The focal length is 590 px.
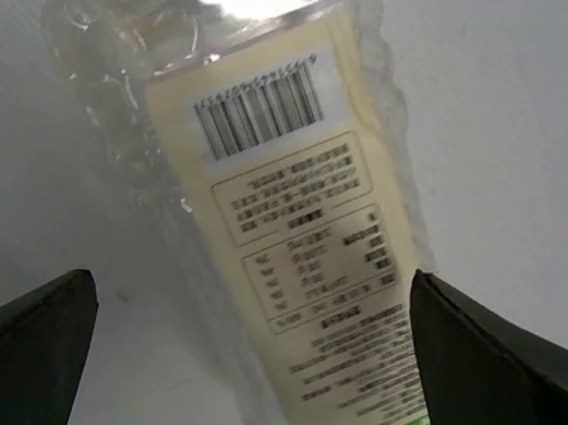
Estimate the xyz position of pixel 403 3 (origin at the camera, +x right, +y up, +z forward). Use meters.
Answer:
(0.044, 0.076, 0.215)

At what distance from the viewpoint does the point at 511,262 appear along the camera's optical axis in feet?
0.88

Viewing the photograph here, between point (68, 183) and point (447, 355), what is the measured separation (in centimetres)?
15.1

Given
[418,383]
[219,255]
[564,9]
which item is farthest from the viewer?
[564,9]

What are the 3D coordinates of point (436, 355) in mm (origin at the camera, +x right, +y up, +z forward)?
(33, -31, 126)

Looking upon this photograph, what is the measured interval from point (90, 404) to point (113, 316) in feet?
0.15

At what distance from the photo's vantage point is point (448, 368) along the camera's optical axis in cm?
11.8

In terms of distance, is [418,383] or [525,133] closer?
[418,383]

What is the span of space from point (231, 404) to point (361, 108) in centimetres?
17.1

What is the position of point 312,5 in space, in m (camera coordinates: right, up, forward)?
(0.006, 0.046, 0.131)

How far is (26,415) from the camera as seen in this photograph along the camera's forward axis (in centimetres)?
10.6

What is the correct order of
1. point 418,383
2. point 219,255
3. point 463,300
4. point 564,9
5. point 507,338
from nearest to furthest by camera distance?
point 507,338 → point 463,300 → point 219,255 → point 418,383 → point 564,9

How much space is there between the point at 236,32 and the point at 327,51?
21mm

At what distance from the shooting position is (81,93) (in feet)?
0.66

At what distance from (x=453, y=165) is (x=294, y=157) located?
0.12 metres

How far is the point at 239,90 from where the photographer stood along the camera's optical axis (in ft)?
0.44

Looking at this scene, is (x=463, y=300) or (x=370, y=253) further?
(x=370, y=253)

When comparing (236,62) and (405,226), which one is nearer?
(236,62)

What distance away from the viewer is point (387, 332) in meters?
0.17

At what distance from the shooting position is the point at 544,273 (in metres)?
0.28

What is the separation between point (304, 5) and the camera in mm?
131

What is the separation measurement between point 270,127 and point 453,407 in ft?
0.24

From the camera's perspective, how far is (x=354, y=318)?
0.16m
